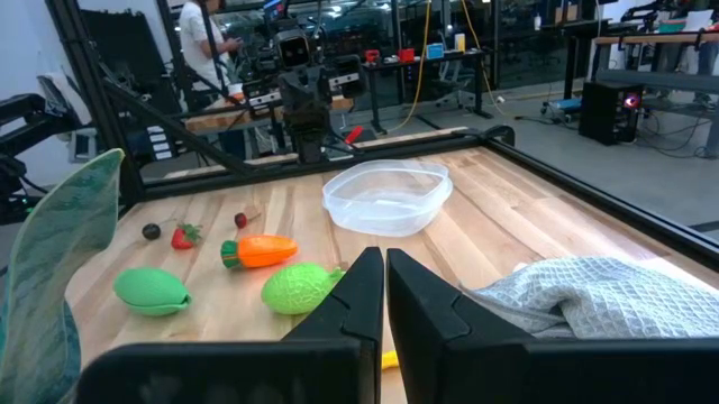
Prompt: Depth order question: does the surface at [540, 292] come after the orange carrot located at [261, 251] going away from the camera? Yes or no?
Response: No.

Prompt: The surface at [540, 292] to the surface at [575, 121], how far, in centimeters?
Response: Roughly 410.4 centimeters.

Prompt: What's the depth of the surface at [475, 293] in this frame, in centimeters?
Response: Somewhere near 34.1 centimeters.

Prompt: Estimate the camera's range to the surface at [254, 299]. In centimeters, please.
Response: It's roughly 39.4 centimeters from the lens.

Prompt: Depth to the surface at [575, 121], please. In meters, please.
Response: Somewhere near 3.719 meters.

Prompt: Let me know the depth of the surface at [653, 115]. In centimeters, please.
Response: Roughly 315.4 centimeters from the viewpoint.

